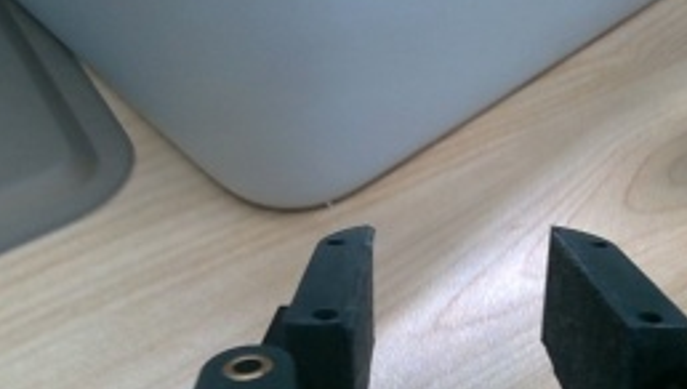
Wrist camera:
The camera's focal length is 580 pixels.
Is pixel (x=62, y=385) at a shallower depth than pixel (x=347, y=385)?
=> Nope.
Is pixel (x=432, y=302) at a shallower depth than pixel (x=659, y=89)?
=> Yep.
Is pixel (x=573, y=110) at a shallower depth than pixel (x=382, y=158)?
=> Nope.
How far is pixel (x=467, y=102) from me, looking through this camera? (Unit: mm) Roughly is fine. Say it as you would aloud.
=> One hundred ninety-one millimetres.
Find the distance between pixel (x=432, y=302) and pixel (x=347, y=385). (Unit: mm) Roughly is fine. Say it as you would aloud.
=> Eighty-one millimetres.
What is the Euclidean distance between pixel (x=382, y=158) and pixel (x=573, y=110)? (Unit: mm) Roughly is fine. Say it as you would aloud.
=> Eighty-one millimetres.
